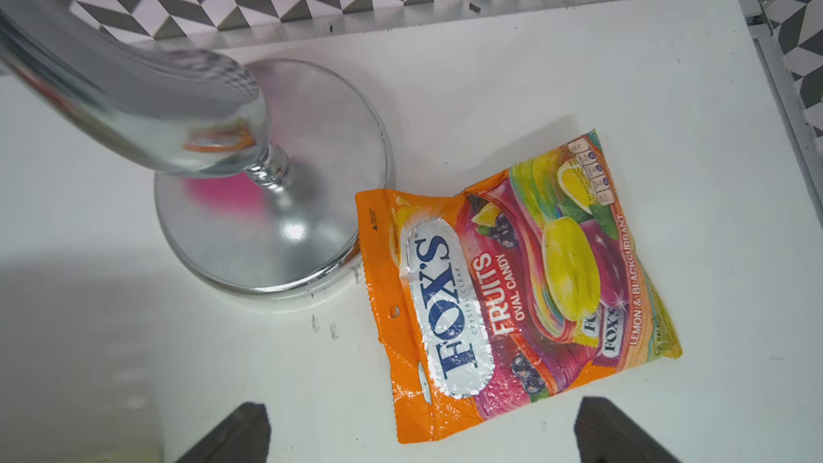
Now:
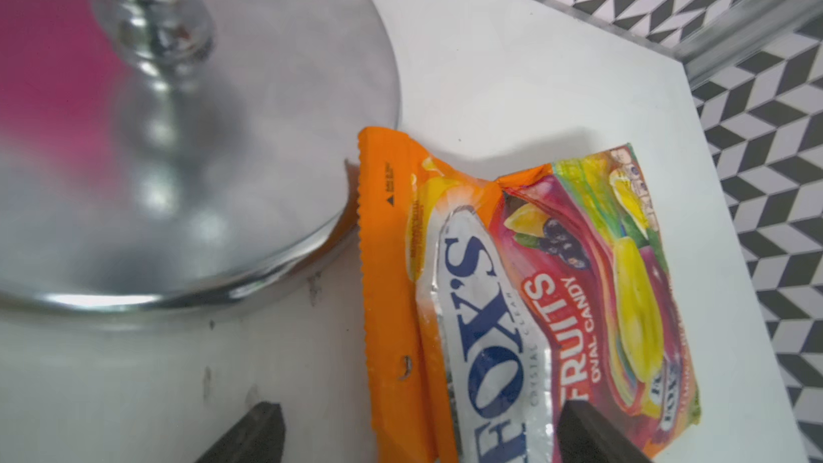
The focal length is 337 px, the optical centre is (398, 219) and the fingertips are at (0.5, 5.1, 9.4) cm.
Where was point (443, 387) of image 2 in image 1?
[416, 322]
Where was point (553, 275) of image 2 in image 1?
[491, 253]
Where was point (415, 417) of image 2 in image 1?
[402, 338]
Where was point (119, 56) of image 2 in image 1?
[258, 186]
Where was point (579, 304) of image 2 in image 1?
[504, 271]
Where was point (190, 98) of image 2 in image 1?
[290, 187]
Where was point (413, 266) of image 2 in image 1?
[397, 258]
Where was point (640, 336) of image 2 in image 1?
[571, 289]
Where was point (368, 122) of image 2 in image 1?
[362, 184]
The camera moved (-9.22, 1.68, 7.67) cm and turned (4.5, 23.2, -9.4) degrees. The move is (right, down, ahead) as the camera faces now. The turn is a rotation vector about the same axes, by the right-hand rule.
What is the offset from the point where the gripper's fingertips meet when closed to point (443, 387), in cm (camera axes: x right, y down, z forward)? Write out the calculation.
Same point in image 1: (416, 322)
Lens distortion: small
Corrected for the turn = (416, 322) rotated by (-4.5, -23.2, 9.4) degrees = (251, 351)
Parallax in x = 251 − 443 = -192 px
Pixels from centre = 251 − 398 = -147 px
Depth = (focal length × move right − pixels from centre × move ahead) / parallax = (337 × (-9.22) − (-147) × 7.67) / (-192) = (-3107.14 − (-1127.49)) / (-192) = -1979.65 / (-192) = 10.3 cm
Right of the camera ≈ 1.4 cm
Down from the camera ≈ 4.8 cm
From the fingertips = (right, down, depth) − fingertips = (1.4, 4.8, 10.3) − (0.5, 5.1, 9.4) = (0.9, -0.3, 0.9) cm
Would the fingertips close on that exact spot? maybe
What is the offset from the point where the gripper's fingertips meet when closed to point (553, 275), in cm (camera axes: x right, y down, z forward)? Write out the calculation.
Same point in image 1: (491, 253)
Lens distortion: small
Corrected for the turn = (491, 253) rotated by (-4.5, -23.2, 9.4) degrees = (344, 283)
Parallax in x = 344 − 553 = -209 px
Pixels from centre = 344 − 398 = -54 px
Depth = (focal length × move right − pixels from centre × move ahead) / parallax = (337 × (-9.22) − (-54) × 7.67) / (-209) = (-3107.14 − (-414.18)) / (-209) = -2692.96 / (-209) = 12.9 cm
Right of the camera = (x − centre x) × depth / focal length = (553 − 398) × 12.9 / 337 = 5.9 cm
Down from the camera = (y − centre y) × depth / focal length = (275 − 219) × 12.9 / 337 = 2.1 cm
From the fingertips = (right, down, depth) − fingertips = (5.9, 2.1, 12.9) − (0.5, 5.1, 9.4) = (5.4, -3.0, 3.5) cm
Would the fingertips close on that exact spot? no
